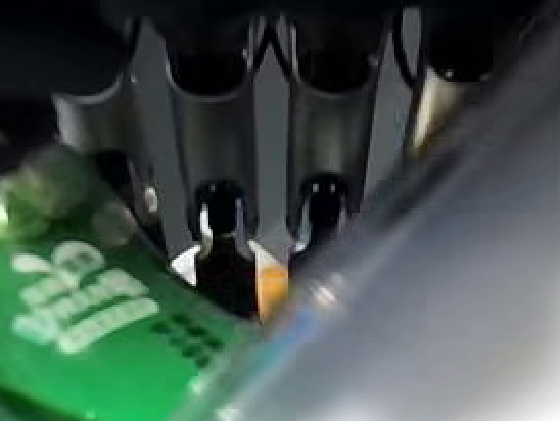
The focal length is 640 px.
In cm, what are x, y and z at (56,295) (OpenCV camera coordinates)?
(-3.2, 1.2, 9.0)

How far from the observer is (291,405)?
3.71 inches

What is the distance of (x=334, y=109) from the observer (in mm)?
120

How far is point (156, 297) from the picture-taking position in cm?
9.3

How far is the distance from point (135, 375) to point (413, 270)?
0.147ft

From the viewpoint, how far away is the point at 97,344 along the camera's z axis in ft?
0.284

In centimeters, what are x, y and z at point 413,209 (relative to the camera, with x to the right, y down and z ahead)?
(2.1, 0.0, 10.5)

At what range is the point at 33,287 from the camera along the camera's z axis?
0.296ft

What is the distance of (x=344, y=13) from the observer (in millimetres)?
77

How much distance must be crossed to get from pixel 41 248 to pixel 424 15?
6.9cm

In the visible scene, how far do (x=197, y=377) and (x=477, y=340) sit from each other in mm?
41

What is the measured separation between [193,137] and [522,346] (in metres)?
0.069

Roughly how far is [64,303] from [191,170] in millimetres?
48

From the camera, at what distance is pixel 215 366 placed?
0.309 feet

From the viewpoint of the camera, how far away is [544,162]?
0.339 ft

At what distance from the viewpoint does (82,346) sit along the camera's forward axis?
0.283 feet

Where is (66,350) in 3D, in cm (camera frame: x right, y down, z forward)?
(-2.9, 1.9, 8.6)
